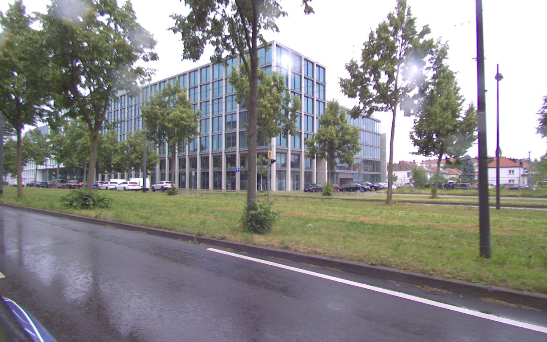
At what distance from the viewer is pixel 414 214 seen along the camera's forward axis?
14.5 m

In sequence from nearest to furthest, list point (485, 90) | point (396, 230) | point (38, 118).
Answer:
1. point (485, 90)
2. point (396, 230)
3. point (38, 118)

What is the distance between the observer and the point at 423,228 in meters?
9.65

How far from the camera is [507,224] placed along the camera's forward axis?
10881mm

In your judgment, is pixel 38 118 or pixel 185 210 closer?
pixel 185 210

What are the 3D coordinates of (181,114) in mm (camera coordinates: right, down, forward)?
(-8144, -4849, 27344)

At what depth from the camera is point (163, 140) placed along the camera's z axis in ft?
97.6

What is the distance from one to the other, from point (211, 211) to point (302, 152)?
42.0 metres

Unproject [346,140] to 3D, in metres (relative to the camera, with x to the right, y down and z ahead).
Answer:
(7.38, -3.00, 30.88)

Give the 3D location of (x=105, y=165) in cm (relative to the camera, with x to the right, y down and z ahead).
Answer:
(-3352, -111, 6153)

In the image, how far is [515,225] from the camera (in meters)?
10.1

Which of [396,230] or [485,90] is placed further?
[396,230]

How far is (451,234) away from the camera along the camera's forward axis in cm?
830

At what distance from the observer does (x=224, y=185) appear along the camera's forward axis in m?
58.1

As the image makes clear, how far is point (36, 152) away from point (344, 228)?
59758mm

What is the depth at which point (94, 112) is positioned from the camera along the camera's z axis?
1454 centimetres

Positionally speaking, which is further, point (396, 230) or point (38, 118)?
point (38, 118)

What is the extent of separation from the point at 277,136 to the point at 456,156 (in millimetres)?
14297

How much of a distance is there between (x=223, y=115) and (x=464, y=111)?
42.9 metres

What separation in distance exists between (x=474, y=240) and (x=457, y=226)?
2.81 meters

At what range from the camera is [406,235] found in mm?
8049

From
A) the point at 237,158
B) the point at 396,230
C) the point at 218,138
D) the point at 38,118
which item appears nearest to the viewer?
the point at 396,230

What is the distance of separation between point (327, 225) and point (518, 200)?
96.0 ft
